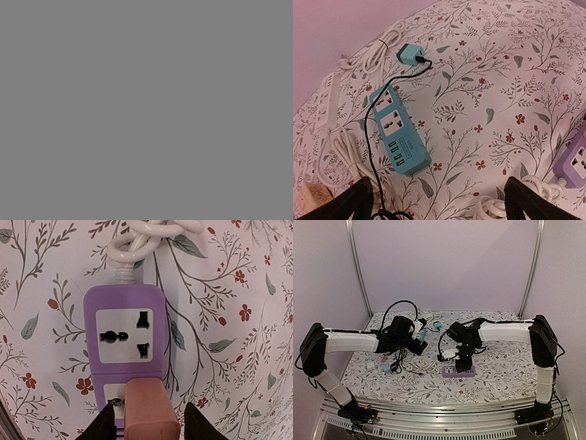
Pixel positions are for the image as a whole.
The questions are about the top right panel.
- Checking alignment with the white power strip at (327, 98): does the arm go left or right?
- Hmm, left.
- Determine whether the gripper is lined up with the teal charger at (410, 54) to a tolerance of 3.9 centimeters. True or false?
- False.
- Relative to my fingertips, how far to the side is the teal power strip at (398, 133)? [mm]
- Roughly 59 millimeters to the left for the teal power strip at (398, 133).
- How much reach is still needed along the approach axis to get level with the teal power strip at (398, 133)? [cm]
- About 12.5 centimeters along the axis.
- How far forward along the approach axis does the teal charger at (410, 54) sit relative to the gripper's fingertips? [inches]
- About 10.2 inches, forward only.
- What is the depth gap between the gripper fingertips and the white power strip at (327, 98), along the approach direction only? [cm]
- Around 22.7 centimeters to go.
